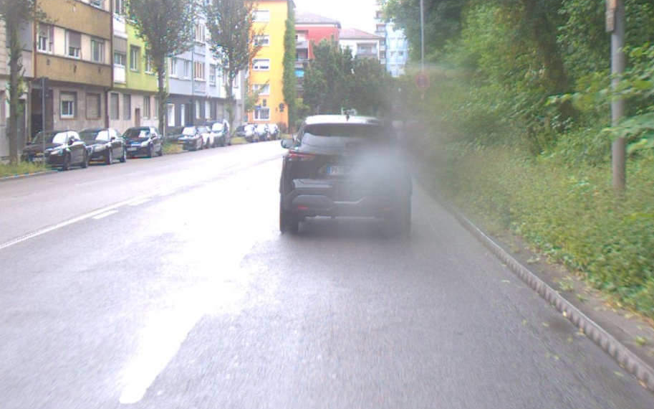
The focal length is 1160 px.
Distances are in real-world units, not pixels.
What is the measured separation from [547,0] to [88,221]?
35.9 feet

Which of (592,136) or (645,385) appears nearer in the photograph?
(645,385)

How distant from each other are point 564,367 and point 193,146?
202ft

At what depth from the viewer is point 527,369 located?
746 centimetres

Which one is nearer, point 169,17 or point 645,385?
point 645,385

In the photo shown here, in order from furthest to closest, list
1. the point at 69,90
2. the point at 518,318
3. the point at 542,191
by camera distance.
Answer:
the point at 69,90, the point at 542,191, the point at 518,318

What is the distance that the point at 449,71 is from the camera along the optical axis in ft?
174

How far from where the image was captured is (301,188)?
14968 mm

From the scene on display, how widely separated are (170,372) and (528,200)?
23.6 feet

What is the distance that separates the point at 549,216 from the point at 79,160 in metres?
33.2

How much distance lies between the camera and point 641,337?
7959 millimetres

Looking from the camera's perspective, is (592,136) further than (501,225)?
Yes

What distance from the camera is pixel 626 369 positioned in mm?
7591

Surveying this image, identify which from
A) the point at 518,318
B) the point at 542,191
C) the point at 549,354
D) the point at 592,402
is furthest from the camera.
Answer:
the point at 542,191

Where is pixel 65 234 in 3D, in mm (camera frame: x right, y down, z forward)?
(-3611, 379, 16191)

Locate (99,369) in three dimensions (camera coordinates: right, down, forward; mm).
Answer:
(-1448, 993, 7524)

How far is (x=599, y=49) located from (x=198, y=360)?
13.8 m

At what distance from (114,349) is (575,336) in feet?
11.0

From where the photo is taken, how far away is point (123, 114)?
231 ft

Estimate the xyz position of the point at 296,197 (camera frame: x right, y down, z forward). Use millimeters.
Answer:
(-398, -83, 14987)

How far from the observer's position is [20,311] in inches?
382

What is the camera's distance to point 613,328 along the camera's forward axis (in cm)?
828

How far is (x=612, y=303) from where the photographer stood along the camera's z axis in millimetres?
9141
